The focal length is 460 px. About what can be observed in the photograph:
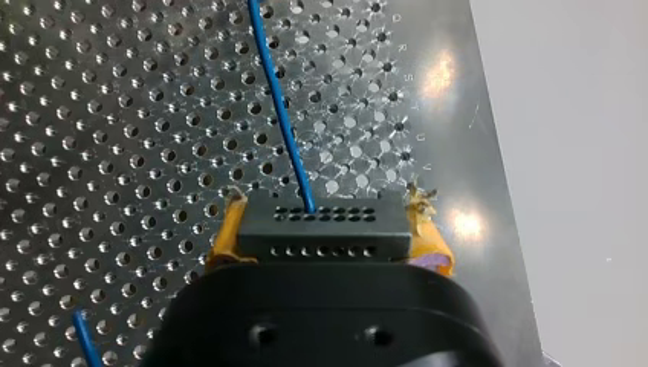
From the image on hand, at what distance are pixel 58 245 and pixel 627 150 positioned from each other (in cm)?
38.8

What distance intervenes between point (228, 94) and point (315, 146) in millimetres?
67

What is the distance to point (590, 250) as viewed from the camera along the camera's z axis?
31.7 centimetres

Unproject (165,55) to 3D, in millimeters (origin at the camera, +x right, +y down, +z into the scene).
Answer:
(-103, -87, 301)

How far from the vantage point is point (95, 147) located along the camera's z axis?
0.298m

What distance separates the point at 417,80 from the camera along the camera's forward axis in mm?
306

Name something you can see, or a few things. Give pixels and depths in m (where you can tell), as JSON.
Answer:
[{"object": "connector", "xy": [318, 230]}, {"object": "perforated table", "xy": [115, 153], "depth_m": 0.298}, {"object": "blue cable", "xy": [283, 115]}]

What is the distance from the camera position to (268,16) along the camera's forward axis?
0.306 m

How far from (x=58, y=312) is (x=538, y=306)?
1.038ft

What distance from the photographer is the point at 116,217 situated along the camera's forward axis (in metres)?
0.296

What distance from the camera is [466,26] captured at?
308 millimetres

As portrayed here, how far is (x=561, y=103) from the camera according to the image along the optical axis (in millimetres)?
318

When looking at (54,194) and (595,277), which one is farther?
(595,277)

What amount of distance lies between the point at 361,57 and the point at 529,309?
0.199m

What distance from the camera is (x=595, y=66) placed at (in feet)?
1.048

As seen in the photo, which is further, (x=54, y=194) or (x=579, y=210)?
(x=579, y=210)

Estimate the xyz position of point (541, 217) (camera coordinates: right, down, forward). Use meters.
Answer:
(0.150, 0.020, 0.315)
